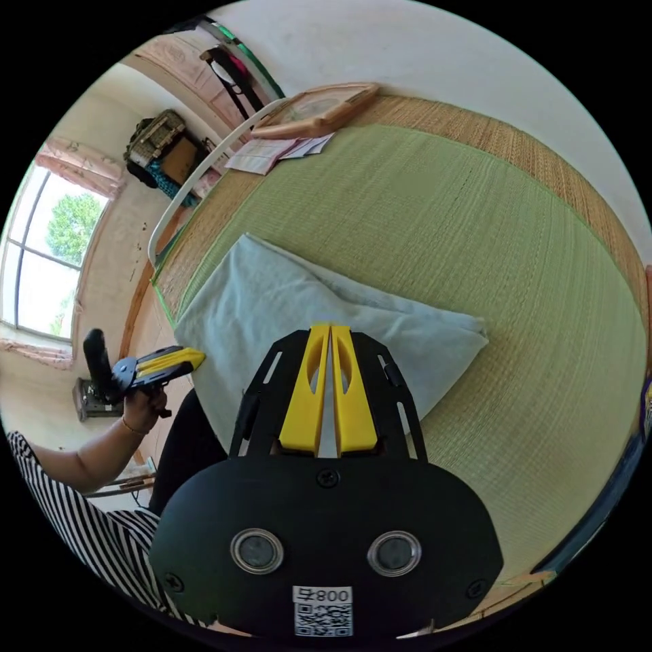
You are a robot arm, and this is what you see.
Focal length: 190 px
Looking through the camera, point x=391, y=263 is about 11.8 inches away.
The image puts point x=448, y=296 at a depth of 10.3 inches.
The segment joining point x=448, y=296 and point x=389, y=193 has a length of 9.4 inches.
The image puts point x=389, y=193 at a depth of 12.4 inches.
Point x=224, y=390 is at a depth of 12.4 inches.
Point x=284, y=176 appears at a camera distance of 16.9 inches.
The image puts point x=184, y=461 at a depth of 12.2 inches.
